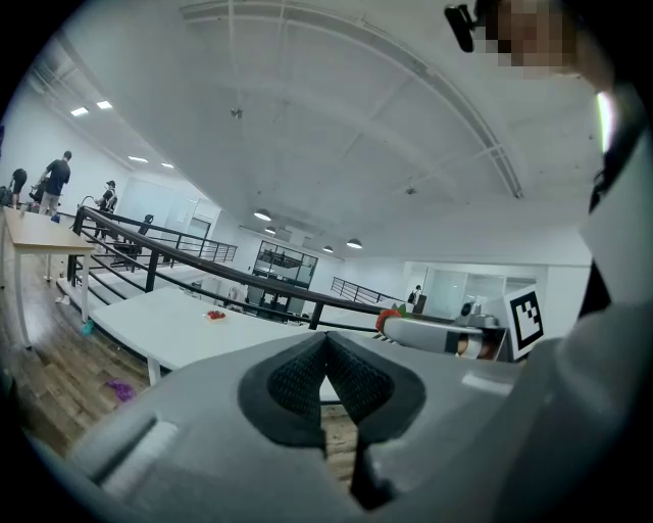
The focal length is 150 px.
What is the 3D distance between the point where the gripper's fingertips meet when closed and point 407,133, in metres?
3.33

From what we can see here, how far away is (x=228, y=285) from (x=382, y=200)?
8807 millimetres

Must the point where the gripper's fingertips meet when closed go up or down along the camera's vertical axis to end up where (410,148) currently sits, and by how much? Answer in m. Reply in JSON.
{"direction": "up", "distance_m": 2.181}

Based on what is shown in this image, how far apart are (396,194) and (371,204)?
0.93m

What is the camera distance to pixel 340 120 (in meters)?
2.25

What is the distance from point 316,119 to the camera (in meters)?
2.38

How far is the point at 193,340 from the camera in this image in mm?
512

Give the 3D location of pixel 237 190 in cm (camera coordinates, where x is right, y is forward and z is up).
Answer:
(-323.5, 486.1, 250.6)

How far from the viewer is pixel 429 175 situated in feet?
9.01

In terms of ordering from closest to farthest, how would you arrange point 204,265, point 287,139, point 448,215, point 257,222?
point 204,265 → point 287,139 → point 448,215 → point 257,222

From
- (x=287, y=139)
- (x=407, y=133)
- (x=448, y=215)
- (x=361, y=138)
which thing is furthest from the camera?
(x=448, y=215)

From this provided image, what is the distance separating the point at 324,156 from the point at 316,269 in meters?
5.83

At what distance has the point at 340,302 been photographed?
4.357ft

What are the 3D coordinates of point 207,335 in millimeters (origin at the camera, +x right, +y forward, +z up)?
(-582, 599, -373)

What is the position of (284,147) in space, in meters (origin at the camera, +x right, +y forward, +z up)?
(-1.055, 3.279, 2.796)

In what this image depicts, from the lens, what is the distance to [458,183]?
2563 mm

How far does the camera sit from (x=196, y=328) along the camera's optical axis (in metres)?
0.61

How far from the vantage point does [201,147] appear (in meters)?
2.26

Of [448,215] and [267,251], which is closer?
[448,215]

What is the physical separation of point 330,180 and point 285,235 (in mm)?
4371

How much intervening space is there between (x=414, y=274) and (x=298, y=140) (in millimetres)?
5849

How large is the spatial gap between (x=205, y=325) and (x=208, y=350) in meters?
0.23

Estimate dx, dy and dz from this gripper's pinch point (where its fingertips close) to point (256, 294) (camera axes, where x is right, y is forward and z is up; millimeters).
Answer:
(-4220, 8593, -2070)

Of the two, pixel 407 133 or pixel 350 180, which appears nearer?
pixel 407 133

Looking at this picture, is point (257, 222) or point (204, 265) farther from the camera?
point (257, 222)

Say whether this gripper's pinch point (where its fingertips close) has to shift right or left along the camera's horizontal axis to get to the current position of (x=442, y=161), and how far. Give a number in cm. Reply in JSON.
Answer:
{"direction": "right", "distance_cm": 226.5}

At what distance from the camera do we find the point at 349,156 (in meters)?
3.16
